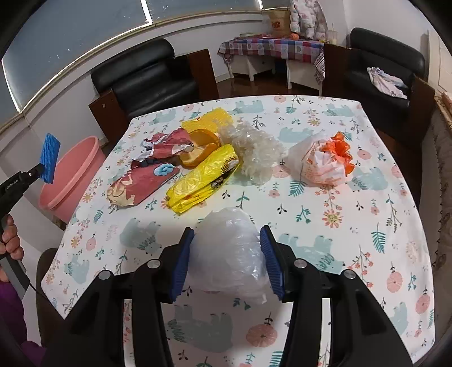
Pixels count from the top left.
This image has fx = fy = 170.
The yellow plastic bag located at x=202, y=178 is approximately 3 cm in width.
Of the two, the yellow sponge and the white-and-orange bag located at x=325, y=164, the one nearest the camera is the white-and-orange bag.
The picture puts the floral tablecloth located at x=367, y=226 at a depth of 13 cm.
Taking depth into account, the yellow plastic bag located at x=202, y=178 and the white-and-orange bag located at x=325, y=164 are 12 cm apart.
